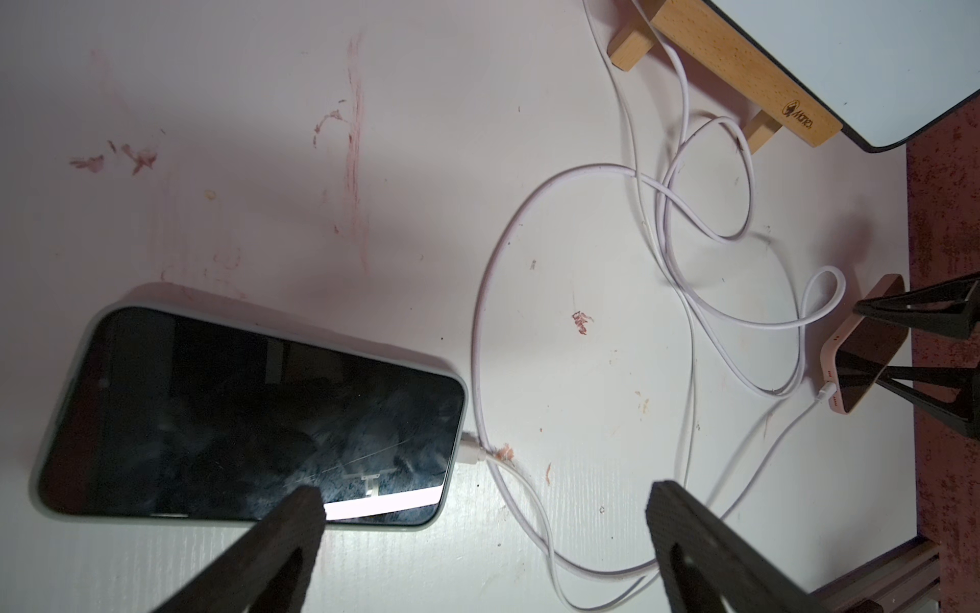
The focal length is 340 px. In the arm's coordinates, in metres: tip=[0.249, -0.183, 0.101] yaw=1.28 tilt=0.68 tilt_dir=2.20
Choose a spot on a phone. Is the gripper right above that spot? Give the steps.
Phone: at (212, 414)
Where the gripper would land: (414, 422)
Gap right in the picture ≈ -0.080 m
Gap up in the picture ≈ 0.013 m
Picture right, in the arm's axes = (cos(yaw), sin(yaw)) = (cos(1.28), sin(1.28)) = (0.287, 0.958)
Picture up, in the arm's axes = (-sin(yaw), cos(yaw)) = (-0.958, 0.287)
Move = gap right × picture right + gap up × picture up = -0.080 × (0.287, 0.958) + 0.013 × (-0.958, 0.287) = (-0.035, -0.073) m
Target = tip + move = (0.249, -0.183) + (-0.035, -0.073) = (0.214, -0.256) m
Distance to move = √((-0.035)² + (-0.073)²) = 0.081 m
Lined up (within 0.02 m)? 0.081 ≥ 0.02, so no
